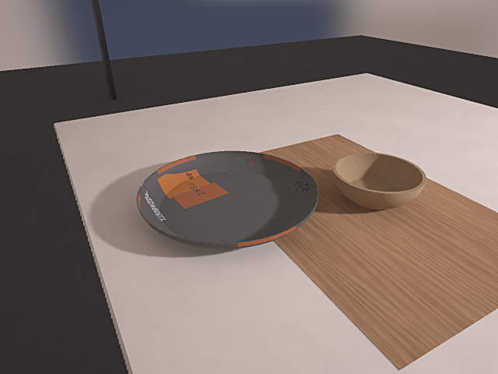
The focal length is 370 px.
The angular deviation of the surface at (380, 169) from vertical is 33°.
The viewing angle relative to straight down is 60°.
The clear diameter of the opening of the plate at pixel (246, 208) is 7.0 inches.
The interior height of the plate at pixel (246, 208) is 0.7 inches.
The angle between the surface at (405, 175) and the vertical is 28°.
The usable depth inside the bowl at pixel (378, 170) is 1.0 inches.
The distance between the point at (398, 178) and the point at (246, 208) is 6.7 inches.
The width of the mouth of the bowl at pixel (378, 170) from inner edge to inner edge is 3.3 inches.
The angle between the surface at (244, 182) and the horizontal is 0°.
